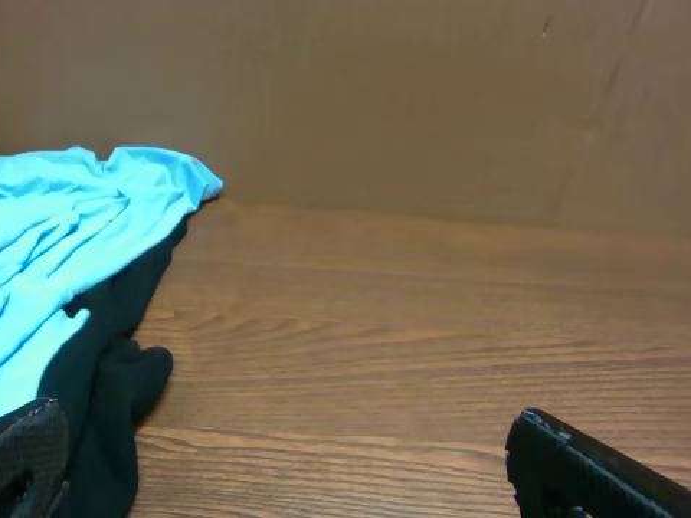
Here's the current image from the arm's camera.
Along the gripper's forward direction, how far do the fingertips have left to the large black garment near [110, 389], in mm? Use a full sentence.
The large black garment near [110, 389] lies ahead of the gripper tips, along the gripper axis, by 141 mm.
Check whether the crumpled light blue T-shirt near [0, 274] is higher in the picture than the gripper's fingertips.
Yes.
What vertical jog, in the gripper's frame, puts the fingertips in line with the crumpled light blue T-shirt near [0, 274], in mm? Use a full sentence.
The up/down offset of the crumpled light blue T-shirt near [0, 274] from the tool axis, in the gripper frame, is 93 mm down.
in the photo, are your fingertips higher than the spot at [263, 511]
Yes.
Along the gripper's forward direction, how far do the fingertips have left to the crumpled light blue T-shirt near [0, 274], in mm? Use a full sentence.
The crumpled light blue T-shirt near [0, 274] lies ahead of the gripper tips, along the gripper axis, by 242 mm.
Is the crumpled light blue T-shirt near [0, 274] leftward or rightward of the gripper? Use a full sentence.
The crumpled light blue T-shirt near [0, 274] is positioned to the gripper's left.
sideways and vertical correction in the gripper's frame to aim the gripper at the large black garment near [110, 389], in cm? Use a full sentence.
The alignment correction needed for the large black garment near [110, 389] in gripper coordinates is 10.6 cm left and 11.6 cm down.
